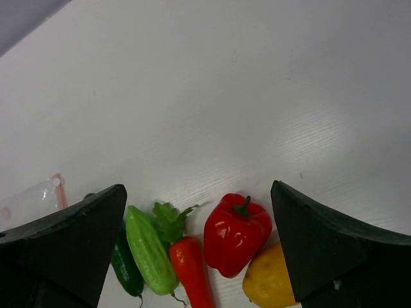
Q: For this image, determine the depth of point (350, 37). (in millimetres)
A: 316 millimetres
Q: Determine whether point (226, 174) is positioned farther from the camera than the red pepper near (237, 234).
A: yes
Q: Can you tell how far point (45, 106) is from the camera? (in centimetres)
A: 48.1 centimetres
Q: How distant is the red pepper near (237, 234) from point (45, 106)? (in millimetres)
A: 437 millimetres
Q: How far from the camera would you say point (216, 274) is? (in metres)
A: 0.351 metres
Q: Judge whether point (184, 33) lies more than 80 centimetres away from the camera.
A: no
